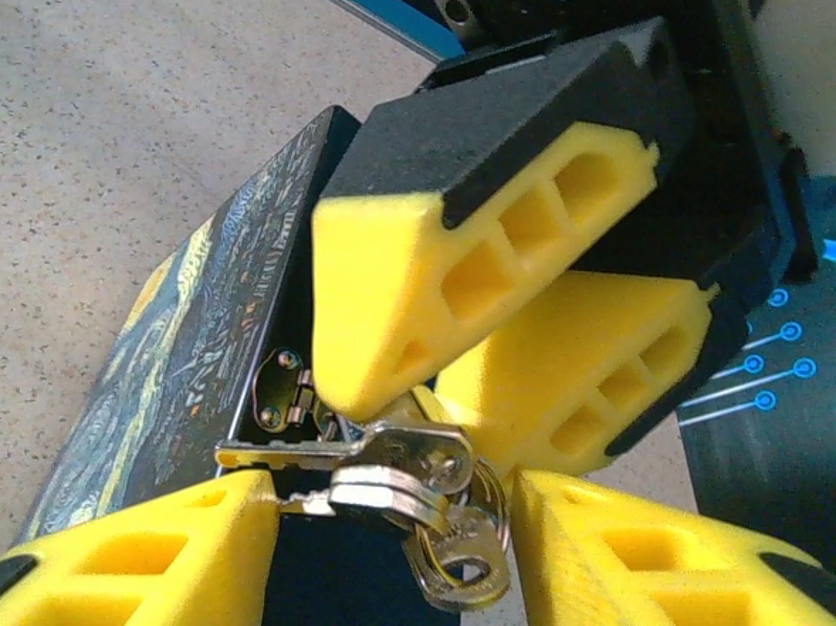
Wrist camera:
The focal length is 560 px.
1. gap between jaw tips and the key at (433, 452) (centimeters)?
1.5 cm
